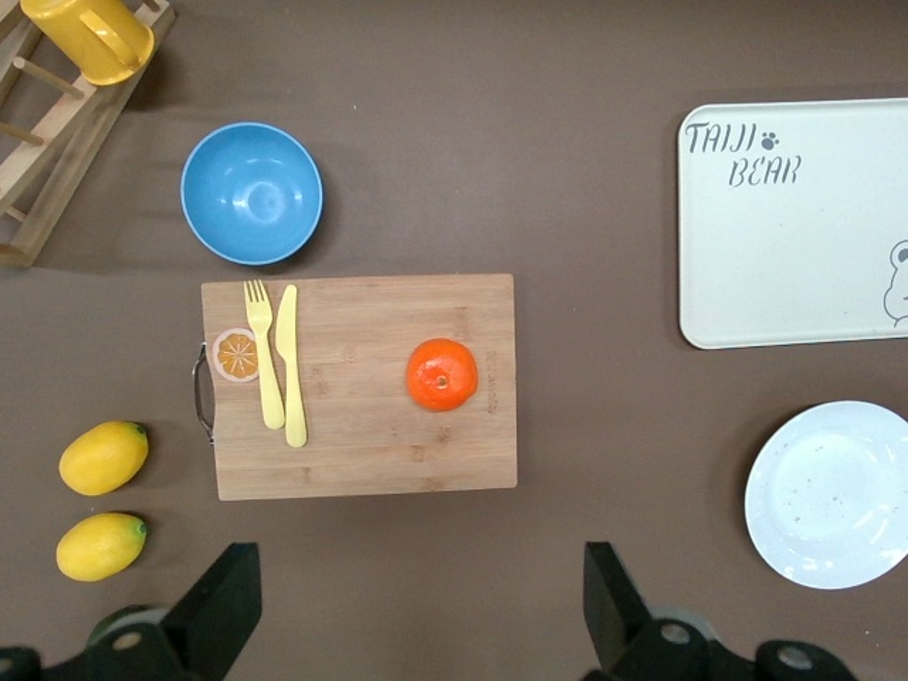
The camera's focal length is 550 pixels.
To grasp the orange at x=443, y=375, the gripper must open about 7.1 cm.
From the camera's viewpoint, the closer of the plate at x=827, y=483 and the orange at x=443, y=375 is the orange.
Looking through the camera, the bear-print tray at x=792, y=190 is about 60.6 cm away.
